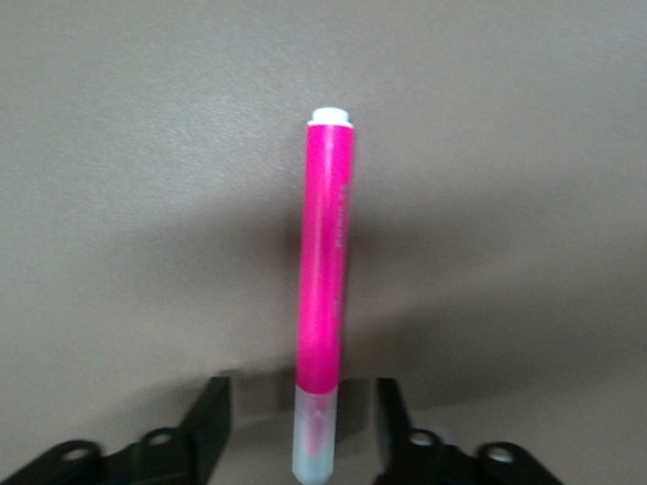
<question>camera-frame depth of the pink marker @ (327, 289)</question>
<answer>about 13.4 centimeters</answer>
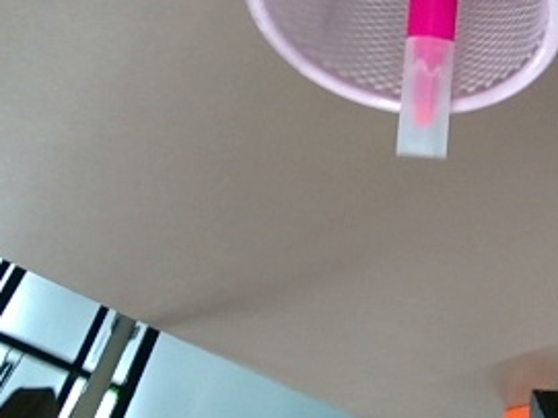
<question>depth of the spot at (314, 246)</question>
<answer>about 54.8 centimeters</answer>
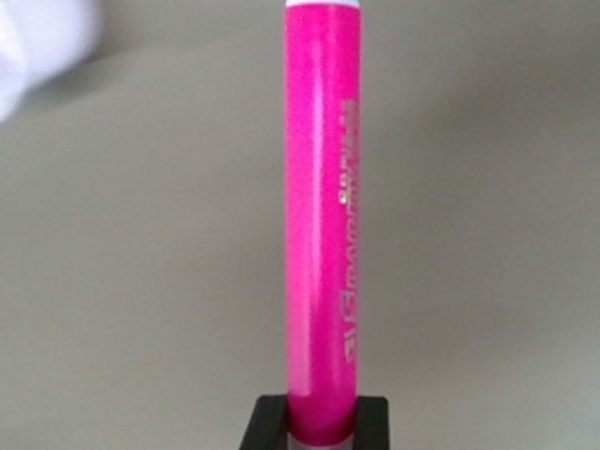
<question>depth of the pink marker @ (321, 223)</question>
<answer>about 14.1 centimeters</answer>
